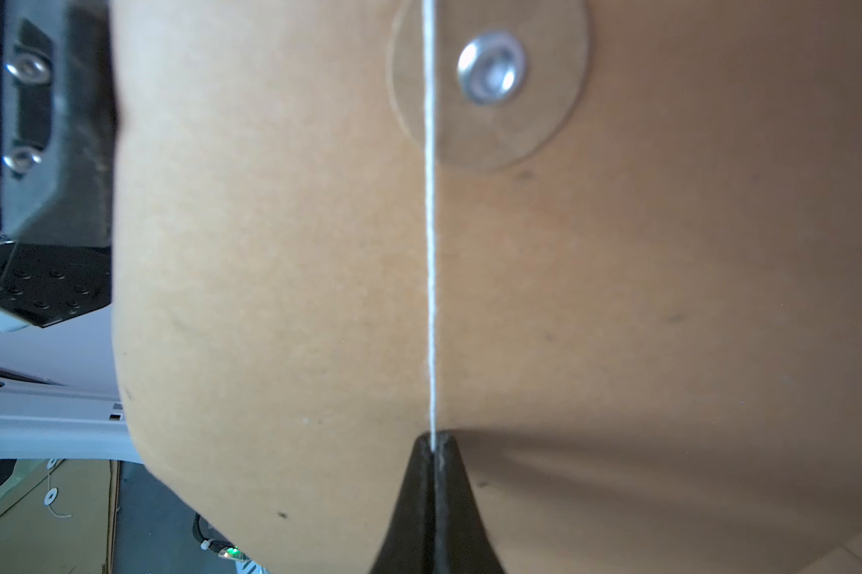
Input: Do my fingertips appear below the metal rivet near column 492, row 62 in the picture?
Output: Yes.
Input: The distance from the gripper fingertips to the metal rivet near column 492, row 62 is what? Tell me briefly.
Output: 3.6 inches, roughly.
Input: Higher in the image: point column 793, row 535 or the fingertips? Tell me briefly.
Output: The fingertips are higher in the image.
